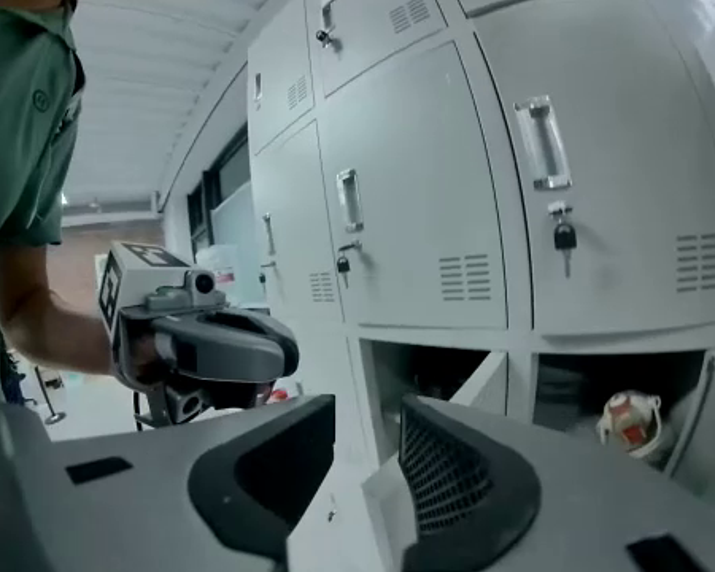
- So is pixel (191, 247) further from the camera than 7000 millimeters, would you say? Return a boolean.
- False
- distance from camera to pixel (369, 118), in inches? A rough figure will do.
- 14 inches
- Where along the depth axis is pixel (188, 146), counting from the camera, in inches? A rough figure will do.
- 87 inches
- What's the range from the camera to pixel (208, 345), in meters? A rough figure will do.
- 0.13 meters
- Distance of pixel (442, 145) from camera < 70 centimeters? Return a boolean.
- True
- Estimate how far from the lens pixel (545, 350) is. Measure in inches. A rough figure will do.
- 10 inches
